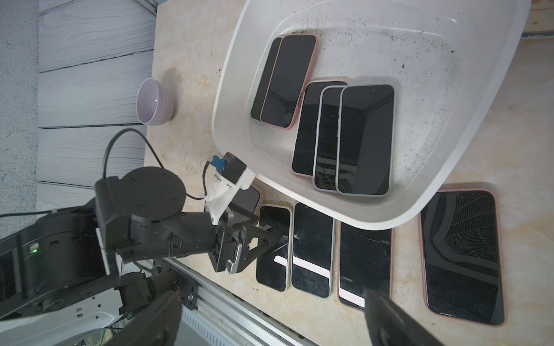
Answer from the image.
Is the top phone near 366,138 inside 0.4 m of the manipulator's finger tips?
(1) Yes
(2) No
(1)
